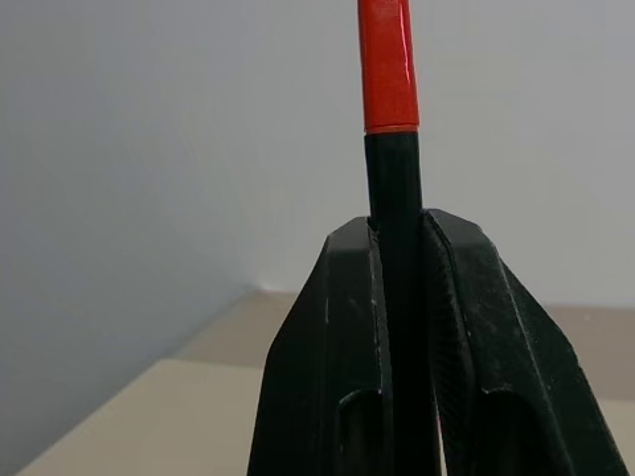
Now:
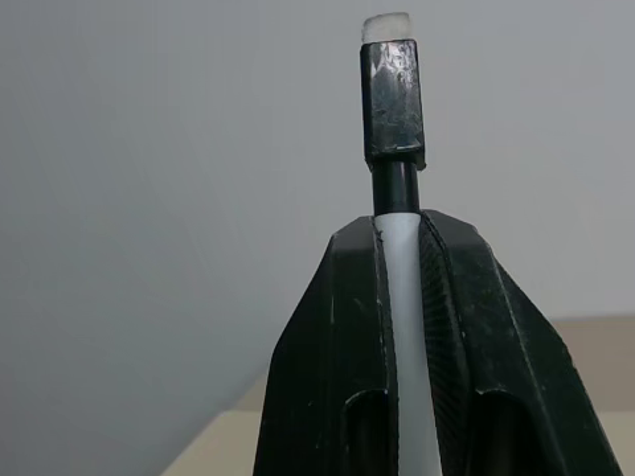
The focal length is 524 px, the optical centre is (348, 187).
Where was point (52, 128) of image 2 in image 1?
[4, 47]
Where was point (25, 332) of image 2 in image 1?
out of view
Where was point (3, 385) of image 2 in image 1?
out of view
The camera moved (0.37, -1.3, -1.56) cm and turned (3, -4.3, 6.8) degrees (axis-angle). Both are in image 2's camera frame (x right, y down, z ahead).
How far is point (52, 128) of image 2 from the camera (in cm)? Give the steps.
In image 1: (4, 47)
Lens distortion: small
With the camera's turn undone = (4, 47) rotated by (-3, 4.3, -6.8) degrees = (49, 119)
Disparity in y = 119 - 128 = -9 px, too small to triangulate
Depth ~ 74.8 cm
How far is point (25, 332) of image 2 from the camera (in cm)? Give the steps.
In image 1: out of view, so can't triangulate
Depth ~ 80.0 cm
